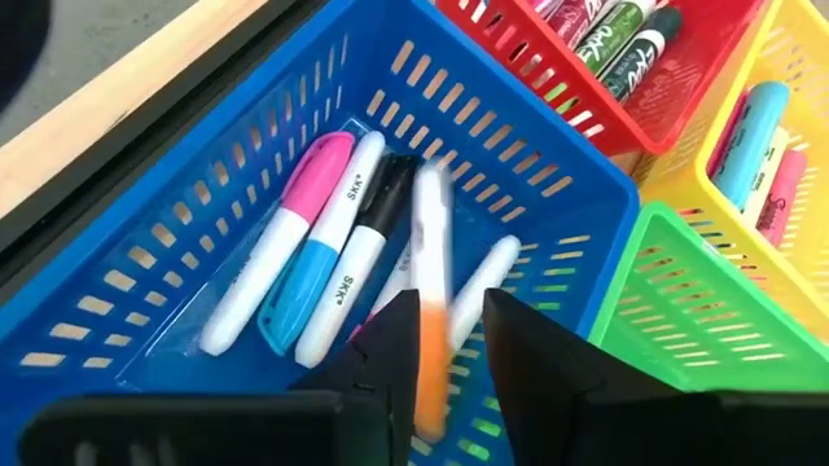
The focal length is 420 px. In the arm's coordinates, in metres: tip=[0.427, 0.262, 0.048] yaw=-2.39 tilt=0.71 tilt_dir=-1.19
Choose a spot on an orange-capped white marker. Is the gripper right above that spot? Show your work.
Orange-capped white marker: at (430, 304)
Going straight down, the gripper lands at: (430, 318)
Gap right in the picture ~ 0.001 m
Gap up in the picture ~ 0.005 m
Picture right, in the arm's axes = (cos(yaw), sin(yaw)) = (cos(-2.39), sin(-2.39)) = (-0.731, -0.683)
Picture up, in the arm's axes = (-sin(yaw), cos(yaw)) = (0.683, -0.731)
Move = gap right * picture right + gap up * picture up = 0.001 * (-0.731, -0.683) + 0.005 * (0.683, -0.731) = (0.003, -0.004) m
Goal = tip + move = (0.427, 0.262) + (0.003, -0.004) = (0.430, 0.258) m
Distance to move = sqrt(0.003**2 + (-0.004)**2) = 0.005 m
Lined up (within 0.02 m)? 0.005 < 0.02, so yes
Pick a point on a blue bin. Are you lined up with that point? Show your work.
Blue bin: at (194, 212)
Going straight down, the gripper lands at: (430, 318)
Gap right in the picture ~ -0.069 m
Gap up in the picture ~ 0.026 m
Picture right, in the arm's axes = (cos(yaw), sin(yaw)) = (cos(-2.39), sin(-2.39)) = (-0.731, -0.683)
Picture up, in the arm's axes = (-sin(yaw), cos(yaw)) = (0.683, -0.731)
Move = gap right * picture right + gap up * picture up = -0.069 * (-0.731, -0.683) + 0.026 * (0.683, -0.731) = (0.068, 0.028) m
Goal = tip + move = (0.427, 0.262) + (0.068, 0.028) = (0.495, 0.290) m
Distance to move = sqrt(0.068**2 + 0.028**2) = 0.074 m
Lined up (within 0.02 m)? 0.074 >= 0.02, so no
